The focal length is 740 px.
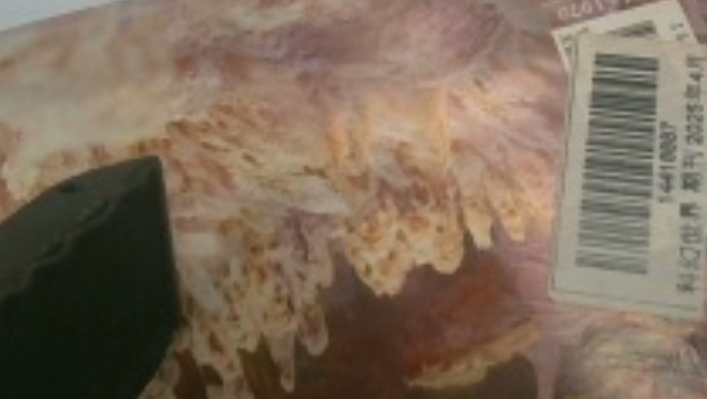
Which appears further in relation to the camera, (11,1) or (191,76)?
(11,1)

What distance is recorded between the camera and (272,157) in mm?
98

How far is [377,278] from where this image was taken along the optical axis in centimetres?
9.0

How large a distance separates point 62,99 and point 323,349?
51mm

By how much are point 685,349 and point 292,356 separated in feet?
0.149

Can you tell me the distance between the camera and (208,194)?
0.098 meters

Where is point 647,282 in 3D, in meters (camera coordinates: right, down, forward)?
(0.035, 0.010, 0.084)

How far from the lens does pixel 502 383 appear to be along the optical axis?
3.30 inches

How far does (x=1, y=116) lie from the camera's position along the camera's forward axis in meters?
0.108

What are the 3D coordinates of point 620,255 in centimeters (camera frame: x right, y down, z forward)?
(3.2, 0.7, 8.6)

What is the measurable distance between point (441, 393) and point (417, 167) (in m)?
0.028

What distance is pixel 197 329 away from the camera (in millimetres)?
92

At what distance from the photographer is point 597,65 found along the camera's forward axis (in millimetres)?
94

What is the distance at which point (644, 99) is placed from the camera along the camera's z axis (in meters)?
0.091

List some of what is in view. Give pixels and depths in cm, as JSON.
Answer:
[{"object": "barcode sticker", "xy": [630, 177], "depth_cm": 8.8}]

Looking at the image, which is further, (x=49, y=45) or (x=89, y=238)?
(x=49, y=45)

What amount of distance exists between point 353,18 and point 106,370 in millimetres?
54

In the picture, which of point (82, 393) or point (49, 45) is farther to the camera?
point (49, 45)
